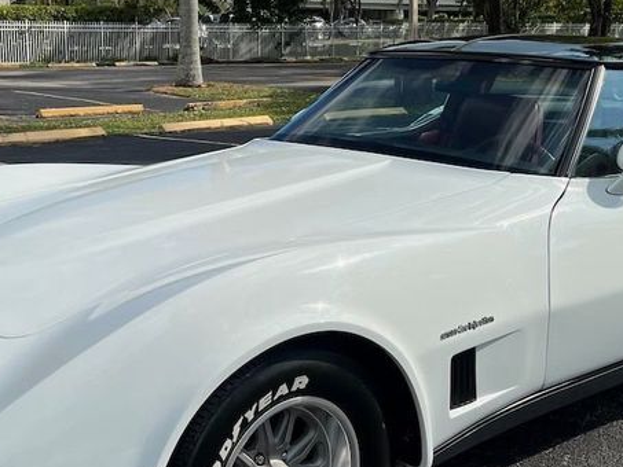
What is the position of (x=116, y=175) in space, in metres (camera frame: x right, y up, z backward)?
(-0.74, 0.22, -3.80)

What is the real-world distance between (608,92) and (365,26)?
139 ft

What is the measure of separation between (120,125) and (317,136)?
9.99 metres

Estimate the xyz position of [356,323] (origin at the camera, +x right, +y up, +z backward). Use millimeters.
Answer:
(112, -224, -2494)

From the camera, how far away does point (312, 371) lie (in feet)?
7.91

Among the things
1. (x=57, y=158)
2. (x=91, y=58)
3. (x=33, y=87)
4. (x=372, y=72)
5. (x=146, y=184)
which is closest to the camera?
(x=146, y=184)

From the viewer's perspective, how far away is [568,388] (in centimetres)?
320

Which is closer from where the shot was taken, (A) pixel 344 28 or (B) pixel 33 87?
(B) pixel 33 87

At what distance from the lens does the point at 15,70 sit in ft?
97.6

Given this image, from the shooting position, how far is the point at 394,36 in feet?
147

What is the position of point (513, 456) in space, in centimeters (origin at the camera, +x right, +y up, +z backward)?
(71, -79, -353)

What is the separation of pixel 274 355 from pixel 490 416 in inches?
34.5

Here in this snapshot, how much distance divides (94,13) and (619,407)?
36476mm

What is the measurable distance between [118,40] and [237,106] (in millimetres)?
20242

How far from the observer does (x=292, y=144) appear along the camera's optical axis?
3.94m

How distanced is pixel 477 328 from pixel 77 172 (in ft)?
6.37

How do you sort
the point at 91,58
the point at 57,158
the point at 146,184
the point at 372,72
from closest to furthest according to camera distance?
the point at 146,184
the point at 372,72
the point at 57,158
the point at 91,58

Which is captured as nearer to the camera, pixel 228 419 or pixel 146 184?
pixel 228 419

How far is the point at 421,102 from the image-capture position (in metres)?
3.85

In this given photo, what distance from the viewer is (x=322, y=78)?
27420 millimetres

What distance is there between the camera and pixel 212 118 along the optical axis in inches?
558

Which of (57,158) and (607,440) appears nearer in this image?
(607,440)

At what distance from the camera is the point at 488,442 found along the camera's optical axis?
363 cm
